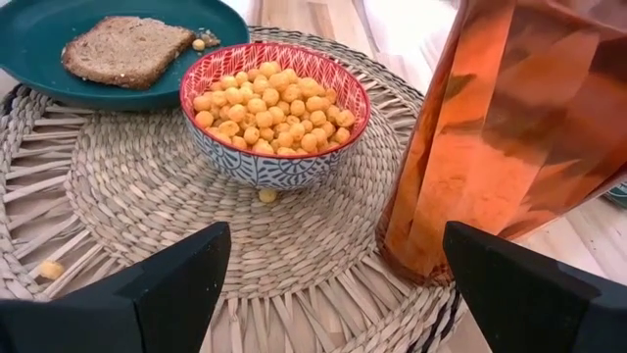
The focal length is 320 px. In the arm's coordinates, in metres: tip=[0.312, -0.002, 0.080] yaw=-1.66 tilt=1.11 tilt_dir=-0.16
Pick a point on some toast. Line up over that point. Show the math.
Toast: at (123, 49)
Going straight down, the gripper lands at: (306, 320)
Gap right in the image ≈ -0.169 m
Gap up in the image ≈ 0.208 m
Image right, in the arm's axes = (cos(yaw), sin(yaw)) = (cos(-1.66), sin(-1.66)) = (-0.089, -0.996)
Image up, in the arm's axes = (-sin(yaw), cos(yaw)) = (0.996, -0.089)
Move = gap right · image right + gap up · image up = -0.169 · (-0.089, -0.996) + 0.208 · (0.996, -0.089) = (0.222, 0.150) m
New position = tip + move = (0.312, -0.002) + (0.222, 0.150) = (0.534, 0.148) m
Length of the move = √(0.222² + 0.150²) = 0.268 m
Already lined up (within 0.02 m)? 0.268 ≥ 0.02, so no
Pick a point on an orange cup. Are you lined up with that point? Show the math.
Orange cup: at (509, 147)
Going straight down, the gripper lands at: (306, 320)
Gap right in the image ≈ 0.059 m
Gap up in the image ≈ 0.026 m
Image right, in the arm's axes = (cos(yaw), sin(yaw)) = (cos(-1.66), sin(-1.66)) = (-0.089, -0.996)
Image up, in the arm's axes = (-sin(yaw), cos(yaw)) = (0.996, -0.089)
Move = gap right · image right + gap up · image up = 0.059 · (-0.089, -0.996) + 0.026 · (0.996, -0.089) = (0.021, -0.061) m
New position = tip + move = (0.312, -0.002) + (0.021, -0.061) = (0.333, -0.063) m
Length of the move = √(0.021² + (-0.061)²) = 0.065 m
Lined up (within 0.02 m)? 0.065 ≥ 0.02, so no
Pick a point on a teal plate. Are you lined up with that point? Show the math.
Teal plate: at (59, 28)
Going straight down, the gripper lands at: (306, 320)
Gap right in the image ≈ -0.230 m
Gap up in the image ≈ 0.224 m
Image right, in the arm's axes = (cos(yaw), sin(yaw)) = (cos(-1.66), sin(-1.66)) = (-0.089, -0.996)
Image up, in the arm's axes = (-sin(yaw), cos(yaw)) = (0.996, -0.089)
Move = gap right · image right + gap up · image up = -0.230 · (-0.089, -0.996) + 0.224 · (0.996, -0.089) = (0.244, 0.209) m
New position = tip + move = (0.312, -0.002) + (0.244, 0.209) = (0.556, 0.207) m
Length of the move = √(0.244² + 0.209²) = 0.321 m
Lined up (within 0.02 m)? 0.321 ≥ 0.02, so no
